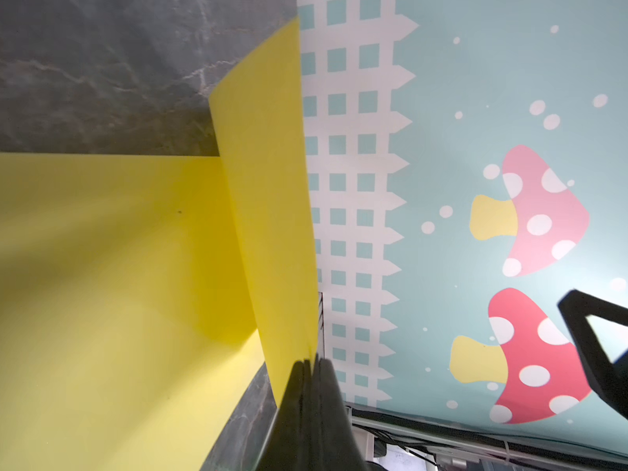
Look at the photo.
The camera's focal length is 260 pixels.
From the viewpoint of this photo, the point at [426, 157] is 16.7 in away.
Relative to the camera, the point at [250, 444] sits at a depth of 9.9 in.
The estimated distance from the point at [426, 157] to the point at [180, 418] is 17.0 in.
